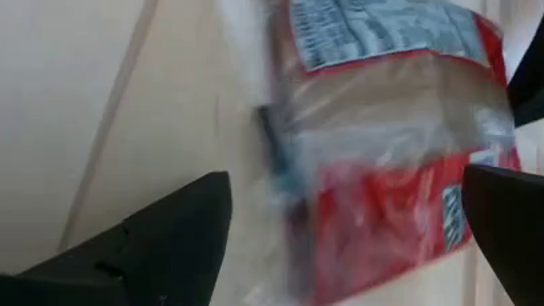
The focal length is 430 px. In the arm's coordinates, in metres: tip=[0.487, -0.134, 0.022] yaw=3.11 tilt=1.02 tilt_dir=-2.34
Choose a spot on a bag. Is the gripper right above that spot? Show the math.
Bag: pixel (393, 147)
Where the gripper would land: (317, 191)
Offset right in the image ~ 0.025 m
Offset up in the image ~ 0.015 m
Image right, in the arm's axes = (cos(yaw), sin(yaw)) = (cos(3.11), sin(3.11)) = (-1.000, 0.032)
Image up, in the arm's axes = (-sin(yaw), cos(yaw)) = (-0.032, -1.000)
Move = offset right * image right + offset up * image up = 0.025 * (-1.000, 0.032) + 0.015 * (-0.032, -1.000) = (-0.025, -0.014) m
Target = tip + move = (0.487, -0.134) + (-0.025, -0.014) = (0.462, -0.148) m
Length of the move = sqrt((-0.025)**2 + (-0.014)**2) = 0.029 m
Lined up (within 0.02 m)? 0.029 >= 0.02, so no
